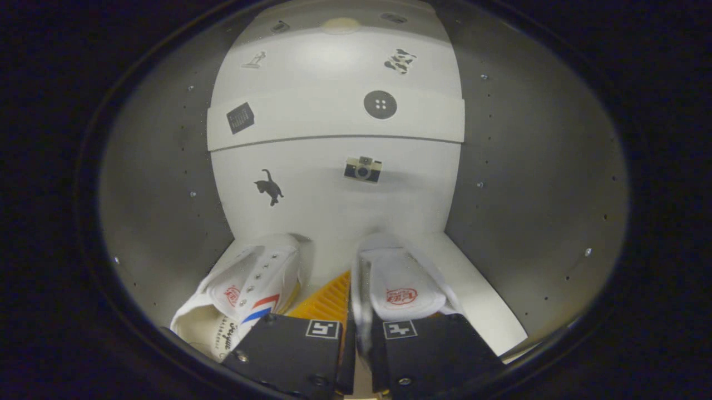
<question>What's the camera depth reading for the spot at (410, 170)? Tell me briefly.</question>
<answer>About 21.0cm from the camera.</answer>
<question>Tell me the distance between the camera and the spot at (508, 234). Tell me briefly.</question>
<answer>Looks like 12.9cm.</answer>
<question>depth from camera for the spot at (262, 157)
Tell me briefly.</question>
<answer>18.2cm from the camera.</answer>
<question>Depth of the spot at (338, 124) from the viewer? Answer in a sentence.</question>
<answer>It's roughly 17.7cm from the lens.</answer>
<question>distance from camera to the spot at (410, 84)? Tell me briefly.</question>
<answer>Maybe 16.3cm.</answer>
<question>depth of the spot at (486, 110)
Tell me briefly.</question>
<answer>Around 13.8cm.</answer>
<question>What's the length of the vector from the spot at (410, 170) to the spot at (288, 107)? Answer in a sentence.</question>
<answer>It comes to 16.8cm.</answer>
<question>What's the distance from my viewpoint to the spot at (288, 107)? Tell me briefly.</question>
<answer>Looks like 16.1cm.</answer>
